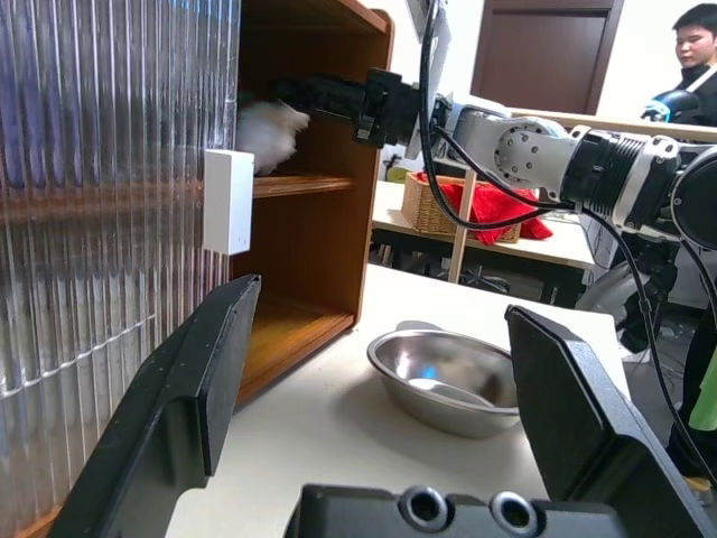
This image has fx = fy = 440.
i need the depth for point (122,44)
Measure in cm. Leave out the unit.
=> 19.8
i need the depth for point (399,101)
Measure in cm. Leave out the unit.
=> 35.1
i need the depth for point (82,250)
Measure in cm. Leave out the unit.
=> 20.1
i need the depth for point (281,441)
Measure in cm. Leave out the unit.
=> 32.2
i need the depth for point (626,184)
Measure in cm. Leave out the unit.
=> 30.2
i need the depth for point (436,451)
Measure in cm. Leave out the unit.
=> 32.9
